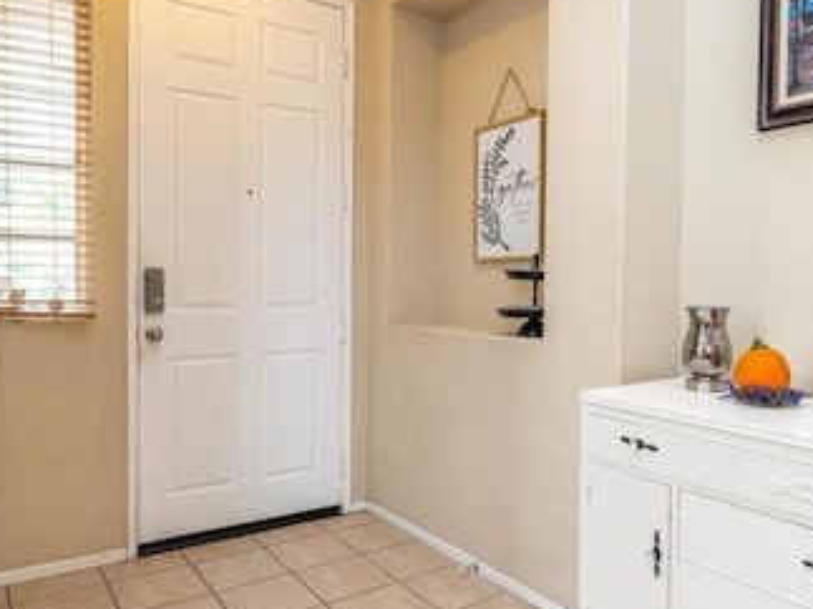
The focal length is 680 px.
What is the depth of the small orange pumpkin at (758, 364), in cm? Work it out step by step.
Edges: (732, 368), (791, 369)
Real size ≈ 15.6 cm
Size in pixels = √((791 − 732)² + (369 − 368)²) = 59 px
Distance from the camera = focal length × real size ÷ size in pixels = 680 × 15.6 ÷ 59 = 179.8 cm
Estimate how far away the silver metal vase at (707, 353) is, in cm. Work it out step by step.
Edges: (707, 305), (707, 391)
Real size ≈ 24.9 cm
Size in pixels = 391 − 305 = 86 px
Distance from the camera = focal length × real size ÷ size in pixels = 680 × 24.9 ÷ 86 = 196.9 cm
